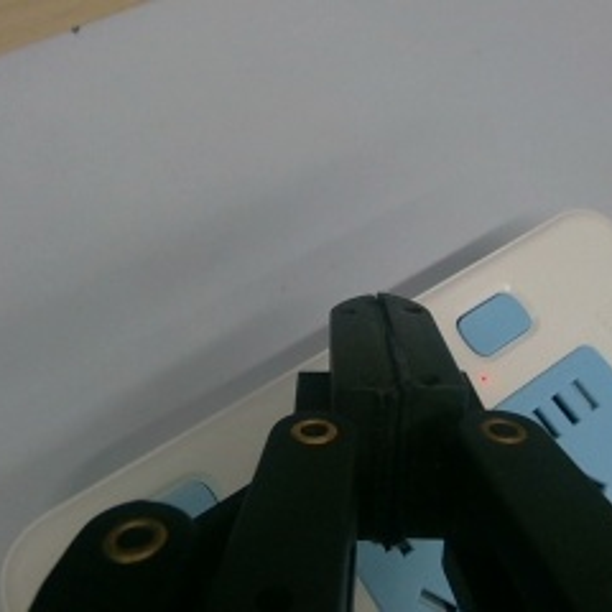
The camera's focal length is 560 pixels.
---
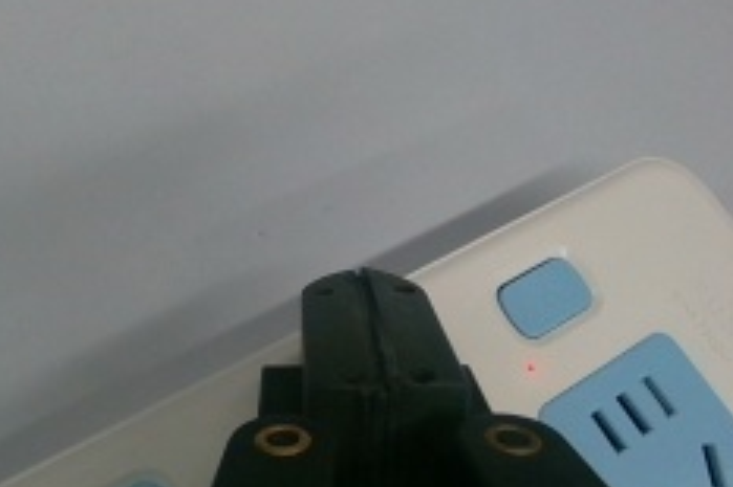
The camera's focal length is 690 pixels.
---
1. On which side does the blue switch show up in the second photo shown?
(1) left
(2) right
(2)
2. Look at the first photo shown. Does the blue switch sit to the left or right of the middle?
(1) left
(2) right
(2)
